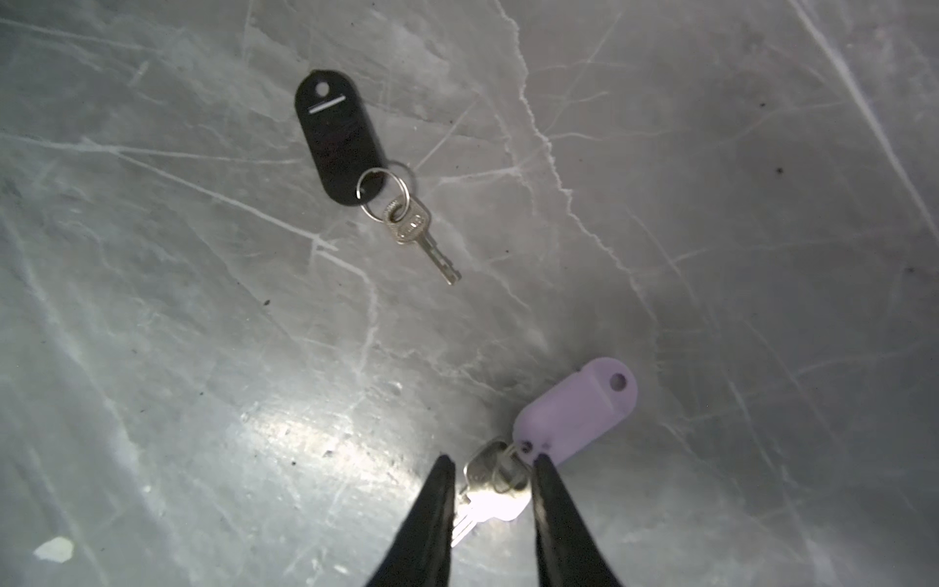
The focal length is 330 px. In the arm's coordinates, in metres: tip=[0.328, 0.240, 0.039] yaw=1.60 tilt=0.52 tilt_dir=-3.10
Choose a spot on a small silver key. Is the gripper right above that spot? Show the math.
Small silver key: pixel (409, 225)
Going straight down, the gripper lands at: (489, 434)
Gap right in the picture ≈ -0.028 m
Gap up in the picture ≈ 0.072 m
Picture right, in the arm's axes = (cos(yaw), sin(yaw)) = (cos(1.60), sin(1.60)) = (-0.029, 1.000)
Picture up, in the arm's axes = (-sin(yaw), cos(yaw)) = (-1.000, -0.029)
Move = gap right × picture right + gap up × picture up = -0.028 × (-0.029, 1.000) + 0.072 × (-1.000, -0.029) = (-0.071, -0.030) m
Target = tip + move = (0.328, 0.240) + (-0.071, -0.030) = (0.257, 0.210) m
Length of the move = √((-0.071)² + (-0.030)²) = 0.077 m
Lined up (within 0.02 m)? 0.077 ≥ 0.02, so no
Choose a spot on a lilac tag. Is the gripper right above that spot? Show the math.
Lilac tag: pixel (592, 400)
Going straight down, the gripper lands at: (489, 434)
Gap right in the picture ≈ 0.037 m
Gap up in the picture ≈ 0.012 m
Picture right, in the arm's axes = (cos(yaw), sin(yaw)) = (cos(1.60), sin(1.60)) = (-0.029, 1.000)
Picture up, in the arm's axes = (-sin(yaw), cos(yaw)) = (-1.000, -0.029)
Move = gap right × picture right + gap up × picture up = 0.037 × (-0.029, 1.000) + 0.012 × (-1.000, -0.029) = (-0.013, 0.037) m
Target = tip + move = (0.328, 0.240) + (-0.013, 0.037) = (0.315, 0.277) m
Length of the move = √((-0.013)² + 0.037²) = 0.039 m
Lined up (within 0.02 m)? 0.039 ≥ 0.02, so no
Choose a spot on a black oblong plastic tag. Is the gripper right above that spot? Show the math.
Black oblong plastic tag: pixel (327, 102)
Going straight down, the gripper lands at: (489, 434)
Gap right in the picture ≈ -0.058 m
Gap up in the picture ≈ 0.114 m
Picture right, in the arm's axes = (cos(yaw), sin(yaw)) = (cos(1.60), sin(1.60)) = (-0.029, 1.000)
Picture up, in the arm's axes = (-sin(yaw), cos(yaw)) = (-1.000, -0.029)
Move = gap right × picture right + gap up × picture up = -0.058 × (-0.029, 1.000) + 0.114 × (-1.000, -0.029) = (-0.112, -0.061) m
Target = tip + move = (0.328, 0.240) + (-0.112, -0.061) = (0.216, 0.179) m
Length of the move = √((-0.112)² + (-0.061)²) = 0.128 m
Lined up (within 0.02 m)? 0.128 ≥ 0.02, so no
